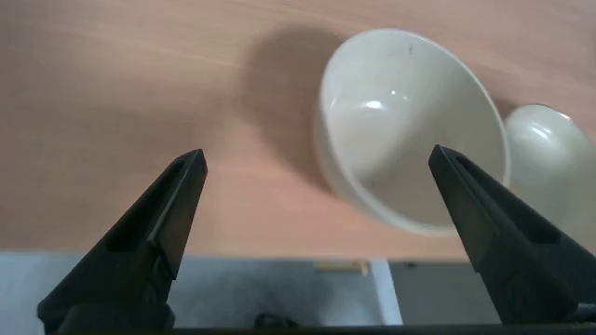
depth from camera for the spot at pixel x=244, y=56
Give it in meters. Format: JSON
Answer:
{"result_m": 0.196}
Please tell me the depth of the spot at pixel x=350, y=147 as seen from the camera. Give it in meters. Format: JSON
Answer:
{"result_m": 0.213}
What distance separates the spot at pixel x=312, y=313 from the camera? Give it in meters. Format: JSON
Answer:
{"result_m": 0.917}
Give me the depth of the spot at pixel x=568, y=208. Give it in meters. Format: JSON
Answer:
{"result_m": 0.268}
